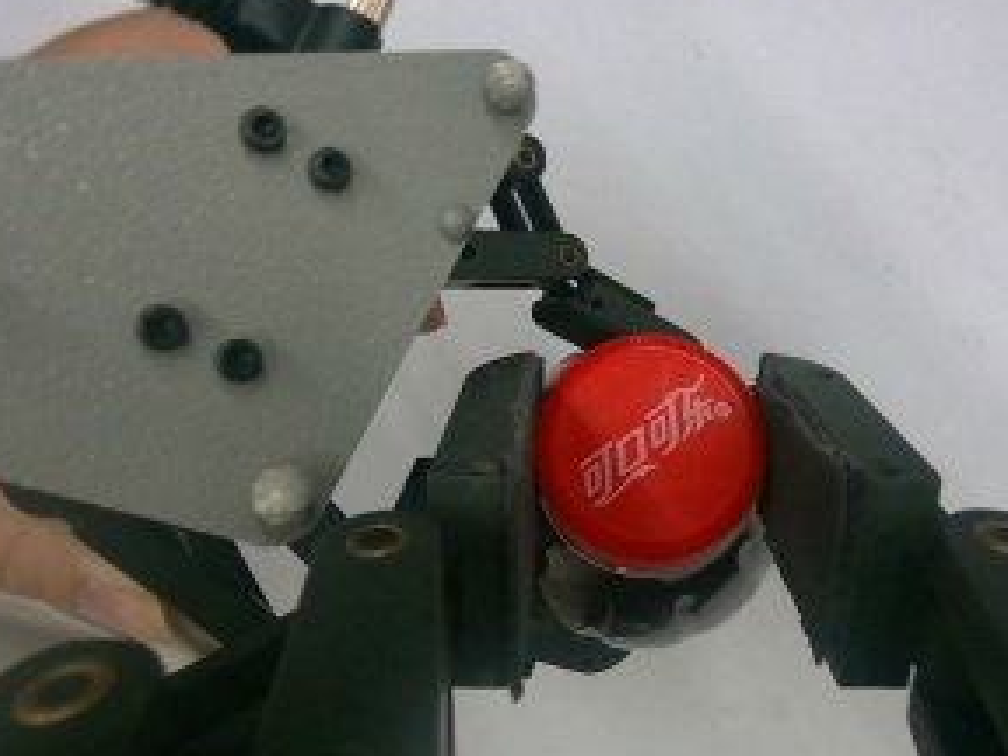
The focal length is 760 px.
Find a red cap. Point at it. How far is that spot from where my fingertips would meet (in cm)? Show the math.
Where the fingertips would meet: at (643, 414), depth ≈ 11.2 cm
Red cap: at (649, 425), depth ≈ 10.6 cm
Ahead = object depth - fingertip depth = 10.6 - 11.2 = -0.6 cm
Right of the fingertips ≈ 0.0 cm
Down from the fingertips ≈ 0.1 cm
Distance = √(ahead² + right² + down²) = √((-0.6)² + 0.0² + 0.1²) = 0.6 cm
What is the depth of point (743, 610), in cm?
27.2
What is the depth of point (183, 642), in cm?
10.5
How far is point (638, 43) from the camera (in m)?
0.323
